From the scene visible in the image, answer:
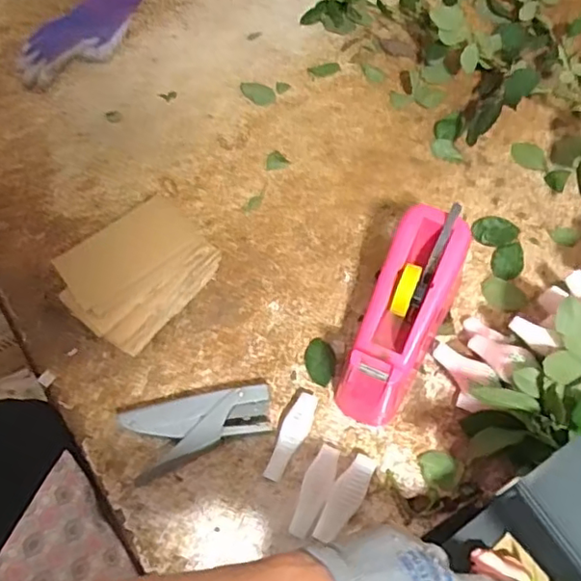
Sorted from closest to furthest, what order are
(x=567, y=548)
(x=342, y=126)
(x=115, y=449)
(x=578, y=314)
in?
(x=567, y=548) < (x=578, y=314) < (x=115, y=449) < (x=342, y=126)

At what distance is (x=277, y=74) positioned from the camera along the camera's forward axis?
0.804 metres

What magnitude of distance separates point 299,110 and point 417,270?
31.5cm

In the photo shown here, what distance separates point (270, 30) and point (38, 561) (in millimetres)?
703

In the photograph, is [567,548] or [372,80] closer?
[567,548]

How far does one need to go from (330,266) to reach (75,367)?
0.297 m

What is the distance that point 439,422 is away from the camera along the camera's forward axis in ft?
2.011

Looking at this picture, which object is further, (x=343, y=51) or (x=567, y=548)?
(x=343, y=51)

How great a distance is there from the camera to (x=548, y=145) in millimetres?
738

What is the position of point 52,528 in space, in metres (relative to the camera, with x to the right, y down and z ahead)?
(-0.207, 0.207, 0.530)

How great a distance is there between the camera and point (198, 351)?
2.133 ft

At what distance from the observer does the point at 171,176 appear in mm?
745

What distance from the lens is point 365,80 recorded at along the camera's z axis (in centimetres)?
79.7

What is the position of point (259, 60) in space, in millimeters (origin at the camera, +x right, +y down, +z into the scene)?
(-42, -313, 823)

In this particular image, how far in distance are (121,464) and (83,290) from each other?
0.597 feet

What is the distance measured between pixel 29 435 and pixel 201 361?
195mm

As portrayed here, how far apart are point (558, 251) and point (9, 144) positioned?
67.6cm

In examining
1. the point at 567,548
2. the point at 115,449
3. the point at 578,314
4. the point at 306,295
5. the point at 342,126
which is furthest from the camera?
the point at 342,126

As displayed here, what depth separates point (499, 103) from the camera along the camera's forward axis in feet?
2.260

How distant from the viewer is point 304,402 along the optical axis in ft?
2.003

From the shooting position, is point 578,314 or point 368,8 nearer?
point 578,314

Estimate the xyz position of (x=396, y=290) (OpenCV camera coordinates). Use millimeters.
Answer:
(100, 0, 573)

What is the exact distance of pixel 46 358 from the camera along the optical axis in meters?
0.649
